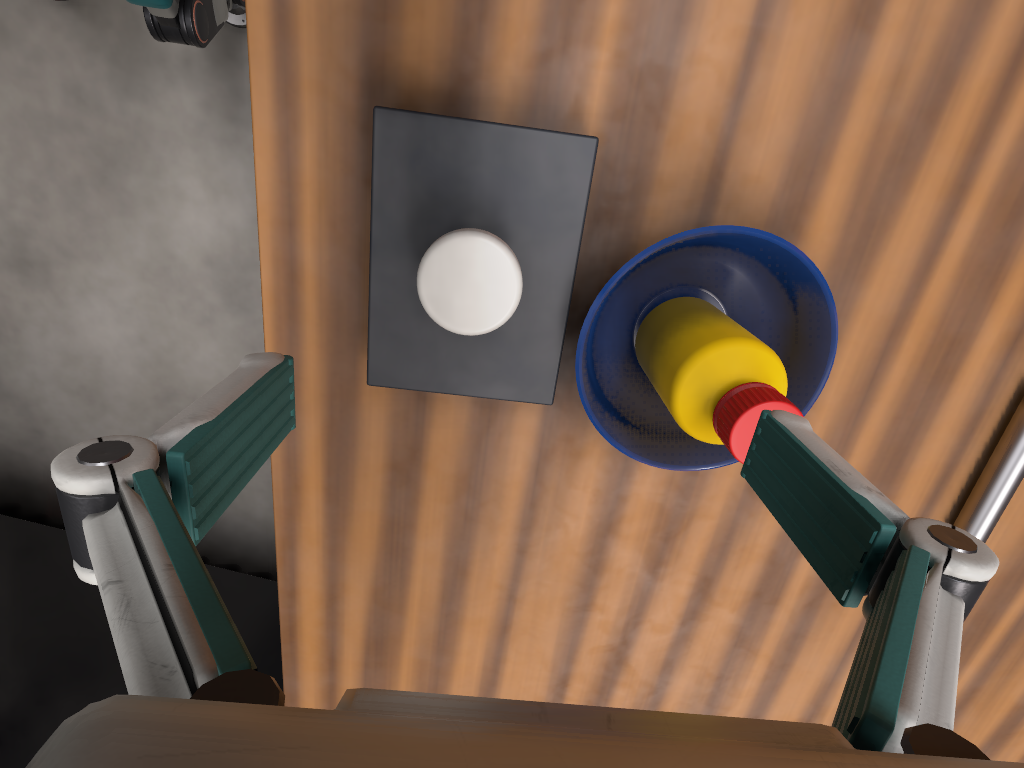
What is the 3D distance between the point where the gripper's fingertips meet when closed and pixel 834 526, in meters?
0.087

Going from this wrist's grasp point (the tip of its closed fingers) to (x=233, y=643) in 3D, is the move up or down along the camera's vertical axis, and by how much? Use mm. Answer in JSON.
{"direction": "down", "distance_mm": 24}

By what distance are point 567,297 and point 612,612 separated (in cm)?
28.7

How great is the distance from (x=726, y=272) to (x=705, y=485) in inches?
6.54

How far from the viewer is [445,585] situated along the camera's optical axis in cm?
44.8

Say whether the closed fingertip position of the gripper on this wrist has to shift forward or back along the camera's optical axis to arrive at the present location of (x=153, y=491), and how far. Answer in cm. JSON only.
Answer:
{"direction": "back", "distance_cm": 7.4}

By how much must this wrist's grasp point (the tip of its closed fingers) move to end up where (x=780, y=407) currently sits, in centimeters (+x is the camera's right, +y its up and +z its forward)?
(11.0, 0.0, 6.0)

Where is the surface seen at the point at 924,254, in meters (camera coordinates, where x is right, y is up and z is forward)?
(0.262, 0.082, 0.346)

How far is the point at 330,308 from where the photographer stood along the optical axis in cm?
35.4

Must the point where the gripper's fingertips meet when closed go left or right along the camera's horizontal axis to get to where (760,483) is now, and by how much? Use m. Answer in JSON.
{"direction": "right", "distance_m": 0.071}

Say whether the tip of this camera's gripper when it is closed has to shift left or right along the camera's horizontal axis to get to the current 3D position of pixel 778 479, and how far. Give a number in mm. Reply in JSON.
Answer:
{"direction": "right", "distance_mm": 72}

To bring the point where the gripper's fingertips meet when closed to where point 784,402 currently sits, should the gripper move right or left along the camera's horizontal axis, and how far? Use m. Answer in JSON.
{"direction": "right", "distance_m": 0.111}

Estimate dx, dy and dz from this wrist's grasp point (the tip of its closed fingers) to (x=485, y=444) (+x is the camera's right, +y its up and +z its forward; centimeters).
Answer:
(-2.4, -3.4, 22.4)

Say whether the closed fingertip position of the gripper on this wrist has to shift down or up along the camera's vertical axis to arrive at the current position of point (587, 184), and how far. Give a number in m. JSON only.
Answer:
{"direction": "up", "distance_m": 0.120}

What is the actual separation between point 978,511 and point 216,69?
4.304 ft

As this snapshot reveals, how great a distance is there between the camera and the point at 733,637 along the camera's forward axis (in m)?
0.476

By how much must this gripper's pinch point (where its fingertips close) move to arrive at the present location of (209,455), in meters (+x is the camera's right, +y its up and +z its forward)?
(-0.071, -0.005, -0.053)

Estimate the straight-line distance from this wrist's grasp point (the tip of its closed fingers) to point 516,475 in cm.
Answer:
24.2

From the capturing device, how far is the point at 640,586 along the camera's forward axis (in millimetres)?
451

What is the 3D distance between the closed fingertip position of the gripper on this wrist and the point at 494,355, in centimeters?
16.8
